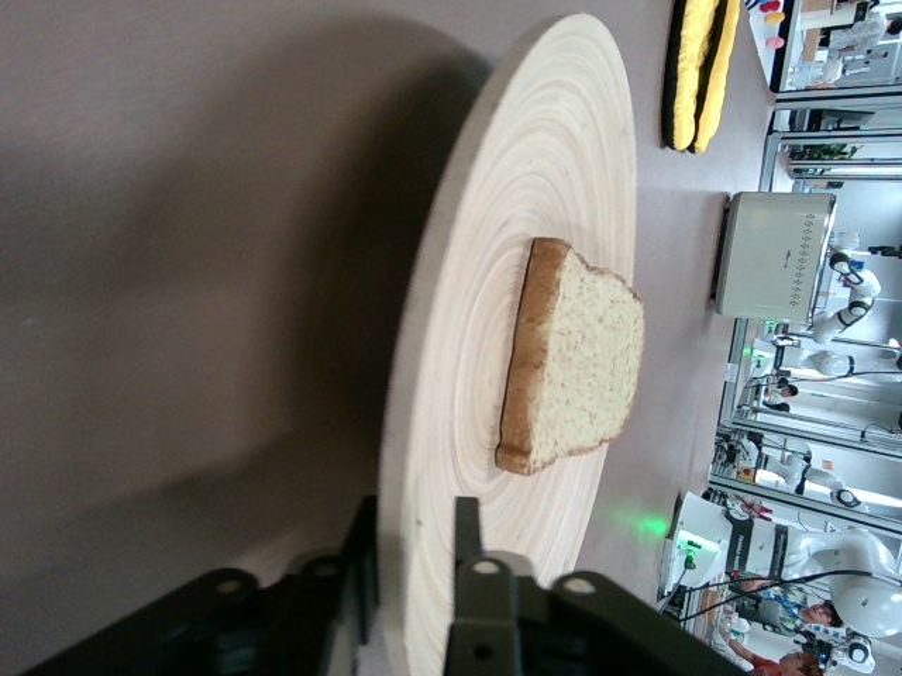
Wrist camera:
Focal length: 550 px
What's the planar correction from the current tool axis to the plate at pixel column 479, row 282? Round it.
Go 2 centimetres right and 8 centimetres up.
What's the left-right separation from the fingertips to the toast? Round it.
Just about 8 centimetres right.
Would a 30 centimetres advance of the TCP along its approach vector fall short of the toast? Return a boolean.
false
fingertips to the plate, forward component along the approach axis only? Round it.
Looks like 6 centimetres.
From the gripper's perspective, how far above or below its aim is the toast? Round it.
It's 4 centimetres up.
